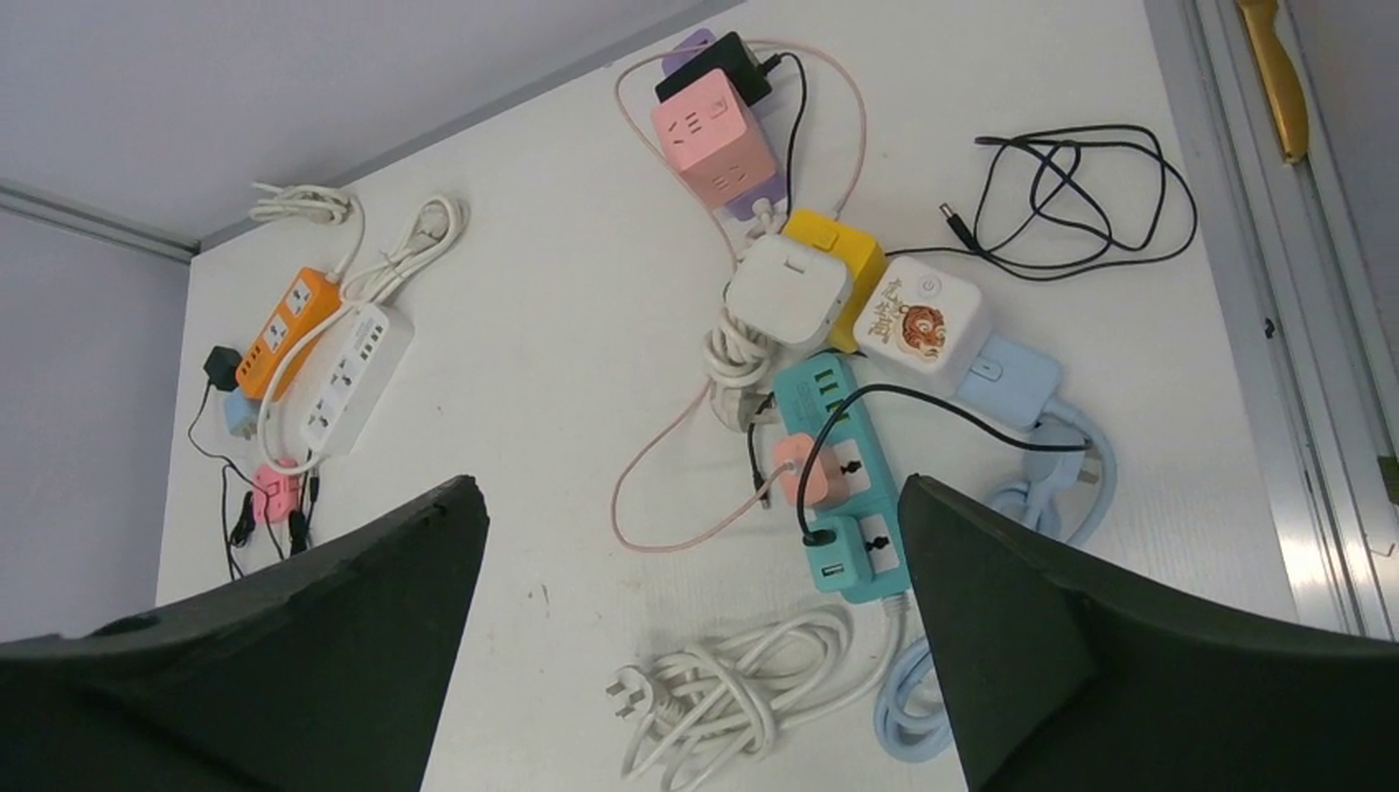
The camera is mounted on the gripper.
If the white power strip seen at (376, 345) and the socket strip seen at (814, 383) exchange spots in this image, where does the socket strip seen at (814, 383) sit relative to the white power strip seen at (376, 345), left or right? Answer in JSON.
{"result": "left"}
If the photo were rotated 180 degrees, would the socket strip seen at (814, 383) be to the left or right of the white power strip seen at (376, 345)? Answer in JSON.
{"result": "left"}
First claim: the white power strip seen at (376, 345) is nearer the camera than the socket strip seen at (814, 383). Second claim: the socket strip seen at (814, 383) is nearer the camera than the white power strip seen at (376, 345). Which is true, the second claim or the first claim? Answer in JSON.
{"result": "the second claim"}
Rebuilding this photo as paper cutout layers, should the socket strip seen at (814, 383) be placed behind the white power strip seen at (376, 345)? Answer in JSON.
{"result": "no"}
